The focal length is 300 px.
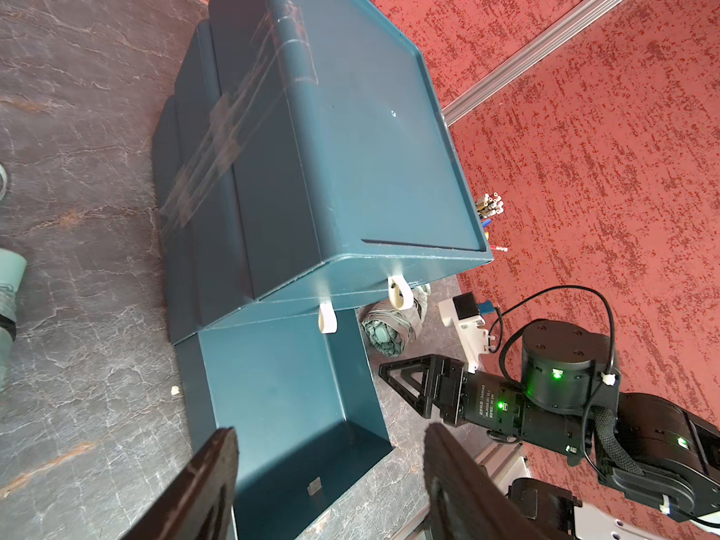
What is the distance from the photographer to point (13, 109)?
0.222 metres

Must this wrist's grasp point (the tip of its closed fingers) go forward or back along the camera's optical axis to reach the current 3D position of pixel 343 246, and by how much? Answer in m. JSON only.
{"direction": "forward", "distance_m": 0.032}

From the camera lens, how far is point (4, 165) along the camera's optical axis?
20.8 cm

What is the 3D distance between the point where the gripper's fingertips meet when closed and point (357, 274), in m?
0.087

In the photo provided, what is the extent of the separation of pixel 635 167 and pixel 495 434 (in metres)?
0.580

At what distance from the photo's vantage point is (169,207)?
0.802 ft

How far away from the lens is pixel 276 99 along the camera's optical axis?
0.147 metres

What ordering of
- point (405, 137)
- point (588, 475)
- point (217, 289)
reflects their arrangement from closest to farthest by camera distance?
point (217, 289) → point (405, 137) → point (588, 475)

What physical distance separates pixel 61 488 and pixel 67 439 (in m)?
0.028

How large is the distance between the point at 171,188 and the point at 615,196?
2.519 ft

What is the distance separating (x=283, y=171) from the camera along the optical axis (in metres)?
0.144

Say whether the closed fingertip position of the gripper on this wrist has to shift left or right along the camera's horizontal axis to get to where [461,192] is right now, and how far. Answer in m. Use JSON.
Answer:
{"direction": "right", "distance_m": 0.094}

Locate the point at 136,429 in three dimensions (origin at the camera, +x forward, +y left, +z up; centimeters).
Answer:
(22.3, 17.8, -11.8)

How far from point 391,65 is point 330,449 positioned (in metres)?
0.357

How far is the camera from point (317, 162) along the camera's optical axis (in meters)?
0.134

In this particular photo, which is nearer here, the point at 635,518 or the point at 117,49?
the point at 117,49

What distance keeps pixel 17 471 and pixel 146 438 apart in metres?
0.073

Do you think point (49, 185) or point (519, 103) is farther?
point (519, 103)

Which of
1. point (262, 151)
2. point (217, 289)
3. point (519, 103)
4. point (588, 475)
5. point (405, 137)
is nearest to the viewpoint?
point (262, 151)

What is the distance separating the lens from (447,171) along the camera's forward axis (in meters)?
0.260

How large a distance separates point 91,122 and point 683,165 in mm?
876

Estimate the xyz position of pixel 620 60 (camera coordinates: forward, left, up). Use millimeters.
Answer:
(643, -501, 381)

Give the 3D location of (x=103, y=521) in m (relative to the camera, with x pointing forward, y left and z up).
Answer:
(0.196, 0.181, -0.166)

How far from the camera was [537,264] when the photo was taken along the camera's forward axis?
723 mm

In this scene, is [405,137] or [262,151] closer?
[262,151]

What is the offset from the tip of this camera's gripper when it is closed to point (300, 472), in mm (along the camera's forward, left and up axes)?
(211, 52, -144)

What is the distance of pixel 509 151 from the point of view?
0.767 metres
